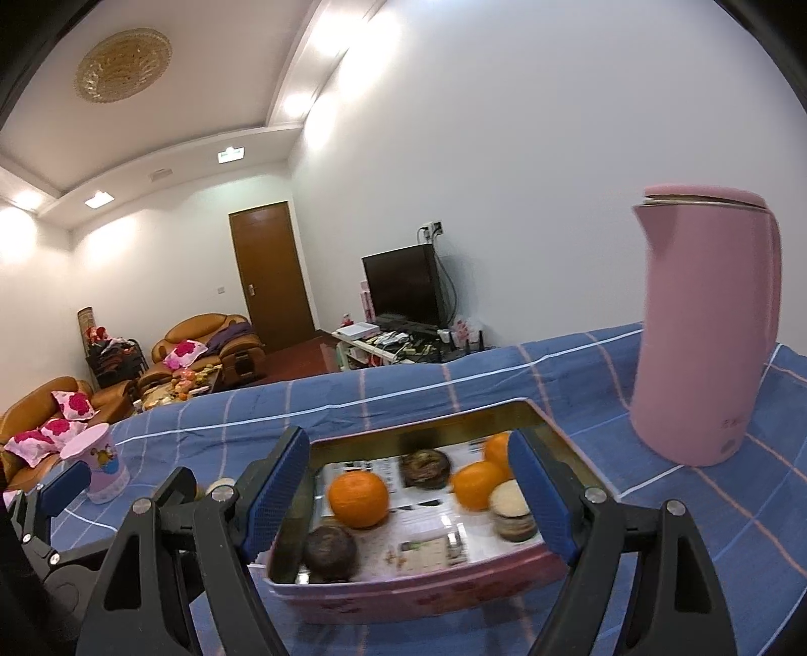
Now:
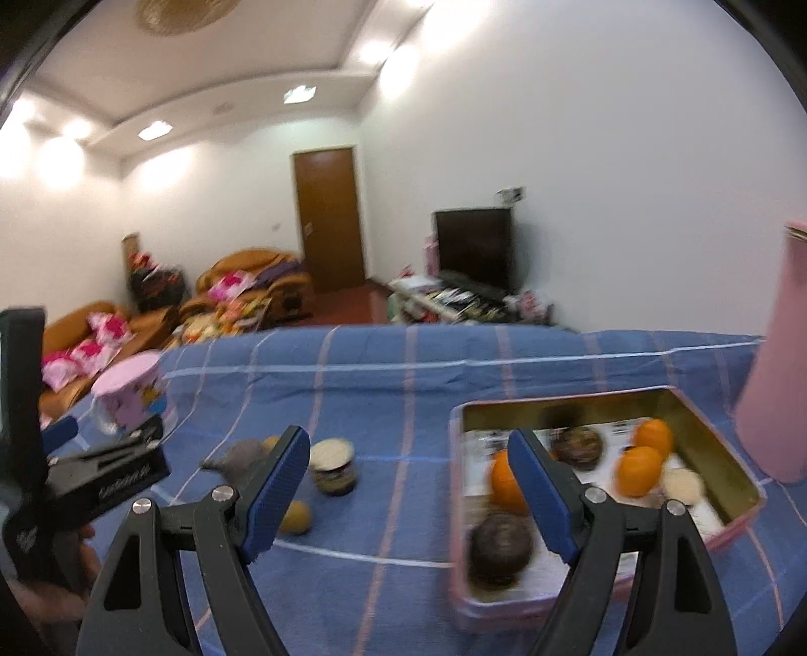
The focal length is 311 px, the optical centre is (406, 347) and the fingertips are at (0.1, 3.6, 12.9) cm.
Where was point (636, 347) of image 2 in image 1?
[497, 365]
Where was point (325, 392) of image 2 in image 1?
[229, 444]
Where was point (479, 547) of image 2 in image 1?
[309, 553]
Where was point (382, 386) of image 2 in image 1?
[268, 434]
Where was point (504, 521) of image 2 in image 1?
[329, 532]
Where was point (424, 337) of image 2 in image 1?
[297, 389]
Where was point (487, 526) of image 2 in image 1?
[314, 536]
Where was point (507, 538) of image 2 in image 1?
[327, 545]
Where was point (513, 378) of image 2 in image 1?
[369, 415]
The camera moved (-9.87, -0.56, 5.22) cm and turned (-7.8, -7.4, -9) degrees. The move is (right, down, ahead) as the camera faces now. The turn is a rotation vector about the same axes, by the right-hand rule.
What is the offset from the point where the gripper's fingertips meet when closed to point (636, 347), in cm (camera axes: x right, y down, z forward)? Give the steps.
Same point in image 1: (497, 365)
Lens distortion: too large to triangulate
Estimated depth ≈ 25.3 cm
Right of the camera ≈ 23.4 cm
Down from the camera ≈ 0.0 cm
From the fingertips = (right, down, depth) - fingertips = (23.4, 0.0, 25.3) - (0.1, 3.6, 12.9) = (23.3, -3.6, 12.4) cm
Is that point where the fingertips would close? no
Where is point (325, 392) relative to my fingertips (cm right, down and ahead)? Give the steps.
Same point in image 1: (229, 444)
Lens distortion: too large to triangulate
Estimated depth ≈ 29.4 cm
Right of the camera ≈ -8.0 cm
Down from the camera ≈ 4.4 cm
From the fingertips = (right, down, depth) - fingertips = (-8.0, 4.4, 29.4) - (0.1, 3.6, 12.9) = (-8.1, 0.8, 16.5) cm
Is that point where the fingertips would close? no
